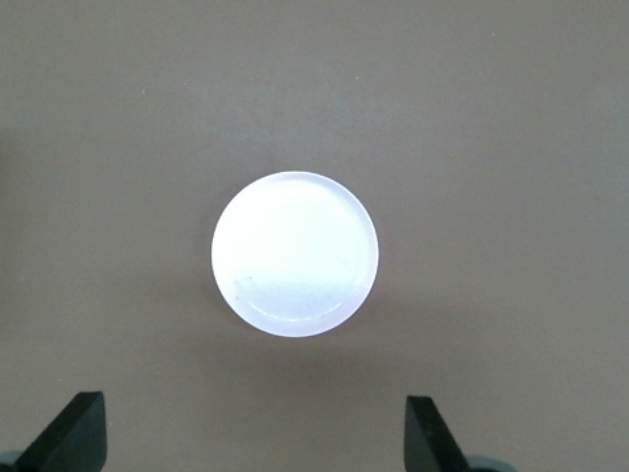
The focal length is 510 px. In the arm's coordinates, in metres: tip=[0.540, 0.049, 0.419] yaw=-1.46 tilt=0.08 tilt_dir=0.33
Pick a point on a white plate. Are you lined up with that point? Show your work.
White plate: pixel (295, 246)
Where the gripper would land: (287, 261)
Offset right in the image: about 0.008 m
Offset up in the image: about 0.017 m
Image right, in the arm's axes = (cos(yaw), sin(yaw)) = (cos(-1.46), sin(-1.46)) = (0.111, -0.994)
Image up, in the arm's axes = (-sin(yaw), cos(yaw)) = (0.994, 0.111)
Move = offset right * image right + offset up * image up = 0.008 * (0.111, -0.994) + 0.017 * (0.994, 0.111) = (0.018, -0.006) m
Target = tip + move = (0.540, 0.049) + (0.018, -0.006) = (0.558, 0.043) m
Length of the move = sqrt(0.018^2 + (-0.006)^2) = 0.019 m
Lined up (within 0.02 m)? 0.019 < 0.02, so yes
